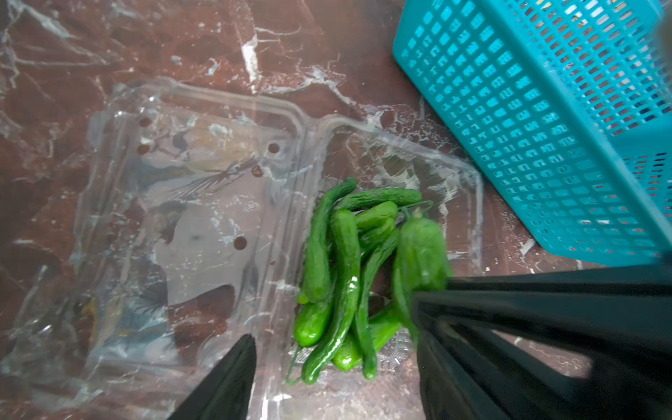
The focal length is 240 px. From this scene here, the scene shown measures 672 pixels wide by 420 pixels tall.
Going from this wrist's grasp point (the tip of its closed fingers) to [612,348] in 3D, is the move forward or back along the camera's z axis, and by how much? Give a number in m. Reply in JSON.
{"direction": "back", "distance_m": 0.037}

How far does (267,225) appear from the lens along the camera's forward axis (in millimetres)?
179

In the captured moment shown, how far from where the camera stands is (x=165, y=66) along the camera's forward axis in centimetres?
18.0

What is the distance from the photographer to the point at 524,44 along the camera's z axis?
152 millimetres

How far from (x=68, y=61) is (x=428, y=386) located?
0.904ft

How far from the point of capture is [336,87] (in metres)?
0.225

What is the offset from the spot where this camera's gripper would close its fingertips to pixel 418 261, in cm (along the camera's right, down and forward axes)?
(4.2, -2.6, 2.4)

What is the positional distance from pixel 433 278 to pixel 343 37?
23.7 cm

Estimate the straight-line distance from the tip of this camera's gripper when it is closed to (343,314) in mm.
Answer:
50

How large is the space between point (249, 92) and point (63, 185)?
134 mm

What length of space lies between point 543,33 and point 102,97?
0.401 meters

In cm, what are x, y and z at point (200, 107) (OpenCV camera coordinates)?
(-10.4, -7.3, 18.2)

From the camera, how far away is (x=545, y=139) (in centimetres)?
18.3

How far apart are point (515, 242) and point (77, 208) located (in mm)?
377

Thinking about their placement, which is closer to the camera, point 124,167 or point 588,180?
point 124,167

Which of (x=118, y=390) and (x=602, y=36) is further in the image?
(x=602, y=36)

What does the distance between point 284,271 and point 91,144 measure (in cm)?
15.0

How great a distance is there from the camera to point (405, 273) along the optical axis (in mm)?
125

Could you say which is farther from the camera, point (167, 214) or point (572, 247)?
point (572, 247)

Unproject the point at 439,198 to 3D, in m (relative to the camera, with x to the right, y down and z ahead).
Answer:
(0.105, -0.009, 0.237)

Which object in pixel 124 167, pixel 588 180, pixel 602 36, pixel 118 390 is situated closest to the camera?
pixel 118 390

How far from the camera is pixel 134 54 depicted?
0.572 feet

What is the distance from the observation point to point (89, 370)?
13.2 cm

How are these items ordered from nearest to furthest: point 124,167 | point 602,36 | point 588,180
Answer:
point 124,167 < point 588,180 < point 602,36

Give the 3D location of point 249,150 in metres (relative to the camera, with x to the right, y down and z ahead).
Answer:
(-0.068, -0.043, 0.187)

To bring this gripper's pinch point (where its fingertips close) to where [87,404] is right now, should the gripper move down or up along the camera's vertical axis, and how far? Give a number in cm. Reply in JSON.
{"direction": "down", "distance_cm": 5.1}

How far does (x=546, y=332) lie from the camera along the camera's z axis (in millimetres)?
72
